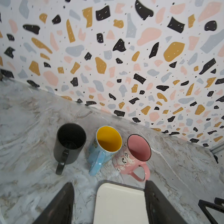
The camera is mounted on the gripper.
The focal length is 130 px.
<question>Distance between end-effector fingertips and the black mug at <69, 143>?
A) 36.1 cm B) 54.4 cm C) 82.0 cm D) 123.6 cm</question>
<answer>A</answer>
